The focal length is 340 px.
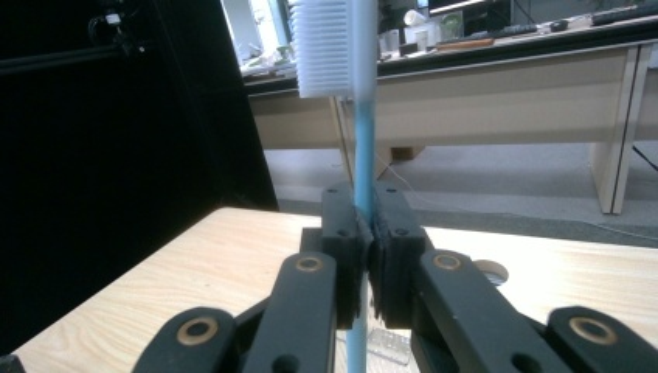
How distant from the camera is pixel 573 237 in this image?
1309 mm

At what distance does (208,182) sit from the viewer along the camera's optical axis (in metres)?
1.636

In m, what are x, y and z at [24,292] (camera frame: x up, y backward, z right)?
(-0.341, -1.085, -0.985)

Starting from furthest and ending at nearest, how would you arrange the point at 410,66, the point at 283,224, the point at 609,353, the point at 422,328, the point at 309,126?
the point at 309,126 → the point at 410,66 → the point at 283,224 → the point at 422,328 → the point at 609,353

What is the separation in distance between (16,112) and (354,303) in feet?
4.622

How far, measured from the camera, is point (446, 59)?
958mm

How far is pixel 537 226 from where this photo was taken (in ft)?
4.628

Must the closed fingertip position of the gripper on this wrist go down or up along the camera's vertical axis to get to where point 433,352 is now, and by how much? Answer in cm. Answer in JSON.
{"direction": "down", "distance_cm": 2.5}

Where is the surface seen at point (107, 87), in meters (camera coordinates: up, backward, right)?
(0.377, -1.261, -0.830)

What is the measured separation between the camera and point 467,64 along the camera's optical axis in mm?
927

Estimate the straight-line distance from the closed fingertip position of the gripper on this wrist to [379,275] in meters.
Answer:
0.034

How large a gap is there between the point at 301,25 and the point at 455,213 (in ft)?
5.472

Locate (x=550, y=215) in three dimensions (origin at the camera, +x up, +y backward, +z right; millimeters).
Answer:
(-119, -1454, 966)

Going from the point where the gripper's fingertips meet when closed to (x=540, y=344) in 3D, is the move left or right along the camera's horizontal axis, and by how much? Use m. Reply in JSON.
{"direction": "right", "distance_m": 0.022}

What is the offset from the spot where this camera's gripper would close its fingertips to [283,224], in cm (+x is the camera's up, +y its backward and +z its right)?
(-5.8, -49.3, -8.9)

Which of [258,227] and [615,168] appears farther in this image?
[615,168]

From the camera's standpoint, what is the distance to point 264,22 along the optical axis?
417.1 cm

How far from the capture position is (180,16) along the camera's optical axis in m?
1.313

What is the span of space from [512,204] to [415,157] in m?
0.836

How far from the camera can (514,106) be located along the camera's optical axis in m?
1.328

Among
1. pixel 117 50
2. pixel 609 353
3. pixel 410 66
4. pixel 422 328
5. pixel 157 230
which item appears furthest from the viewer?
pixel 157 230

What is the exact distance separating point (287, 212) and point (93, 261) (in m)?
1.002

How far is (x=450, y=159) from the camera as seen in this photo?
2.180 metres

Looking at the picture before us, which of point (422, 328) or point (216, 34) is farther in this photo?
point (216, 34)

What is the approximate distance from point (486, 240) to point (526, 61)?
1.083 metres

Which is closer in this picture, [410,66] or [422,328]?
[422,328]

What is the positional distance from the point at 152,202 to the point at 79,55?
1.973 ft
